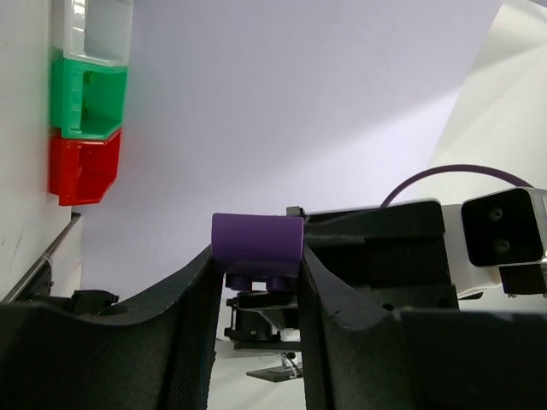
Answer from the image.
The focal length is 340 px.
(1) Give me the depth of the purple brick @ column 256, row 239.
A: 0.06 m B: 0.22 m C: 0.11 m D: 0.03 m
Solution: C
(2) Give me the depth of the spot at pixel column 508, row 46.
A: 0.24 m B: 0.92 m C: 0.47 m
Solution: B
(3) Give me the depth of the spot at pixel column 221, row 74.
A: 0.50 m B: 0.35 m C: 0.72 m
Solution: C
